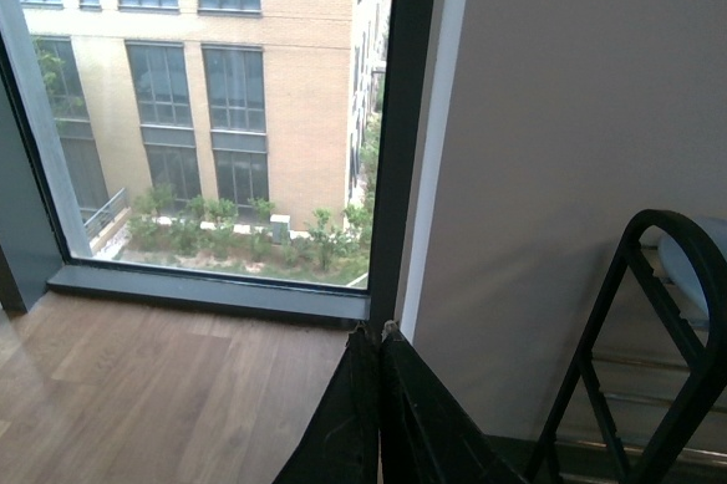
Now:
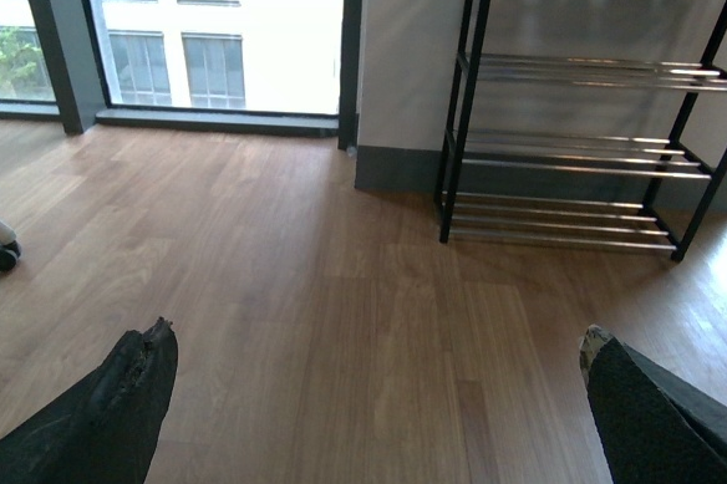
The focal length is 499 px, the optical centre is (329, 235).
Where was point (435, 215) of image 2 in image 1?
hidden
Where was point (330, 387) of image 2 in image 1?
hidden
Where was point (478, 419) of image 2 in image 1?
hidden
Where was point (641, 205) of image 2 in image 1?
hidden
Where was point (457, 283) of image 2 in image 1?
hidden
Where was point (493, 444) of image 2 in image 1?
hidden
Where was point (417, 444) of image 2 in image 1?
hidden
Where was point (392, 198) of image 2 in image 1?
hidden
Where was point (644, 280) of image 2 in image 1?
hidden
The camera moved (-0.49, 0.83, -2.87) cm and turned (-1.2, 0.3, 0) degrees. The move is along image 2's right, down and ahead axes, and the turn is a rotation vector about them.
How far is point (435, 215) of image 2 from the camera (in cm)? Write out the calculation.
Same point in image 1: hidden, so can't triangulate
Estimated depth ~ 113.0 cm
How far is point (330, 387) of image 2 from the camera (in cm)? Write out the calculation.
Same point in image 1: hidden, so can't triangulate
Estimated depth ~ 72.6 cm
